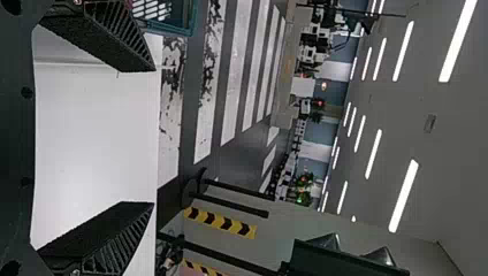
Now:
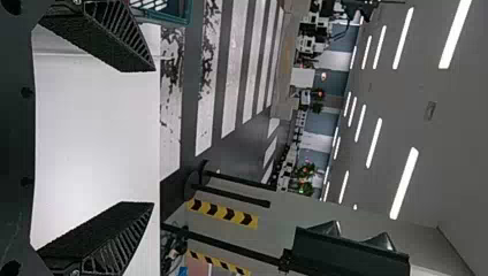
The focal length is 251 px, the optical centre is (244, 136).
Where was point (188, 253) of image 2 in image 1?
[183, 262]
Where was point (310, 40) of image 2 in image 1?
[311, 50]
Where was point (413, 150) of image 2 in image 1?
[413, 162]
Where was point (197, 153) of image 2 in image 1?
[196, 161]
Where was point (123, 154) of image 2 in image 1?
[120, 165]
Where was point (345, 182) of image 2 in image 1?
[344, 192]
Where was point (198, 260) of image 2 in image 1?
[193, 270]
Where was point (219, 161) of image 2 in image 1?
[217, 169]
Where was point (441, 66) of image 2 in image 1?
[441, 79]
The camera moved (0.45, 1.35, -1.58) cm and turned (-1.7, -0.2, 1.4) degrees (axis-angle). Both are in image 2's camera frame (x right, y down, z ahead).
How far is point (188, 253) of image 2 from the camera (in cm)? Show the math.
Match in image 1: (183, 262)
Lens distortion: small
Corrected for the turn = (183, 262) rotated by (1.7, 0.2, -1.4) degrees = (188, 254)
Shift in y = 254 - 253 = 1 px, too small to triangulate
Depth ≈ 284.9 cm
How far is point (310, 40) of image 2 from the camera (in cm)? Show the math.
Match in image 1: (311, 50)
Lens distortion: small
Corrected for the turn = (311, 50) rotated by (1.7, 0.2, -1.4) degrees = (310, 40)
Shift in x = 310 - 310 = 0 px, too small to triangulate
Depth ≈ 836.5 cm
